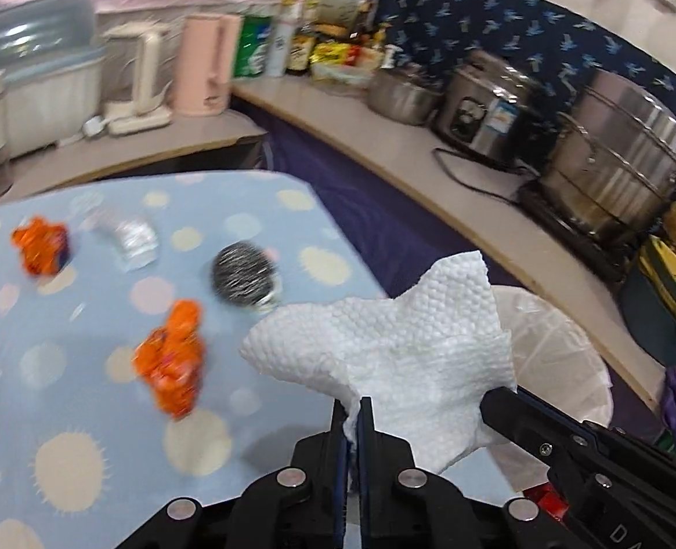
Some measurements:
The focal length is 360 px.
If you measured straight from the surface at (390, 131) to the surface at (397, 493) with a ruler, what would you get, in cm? 78.8
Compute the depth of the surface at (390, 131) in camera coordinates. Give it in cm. 75.5
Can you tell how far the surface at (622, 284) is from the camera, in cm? 52.4
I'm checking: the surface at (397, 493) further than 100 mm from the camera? No
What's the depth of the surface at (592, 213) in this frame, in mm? 547
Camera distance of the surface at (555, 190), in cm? 60.0
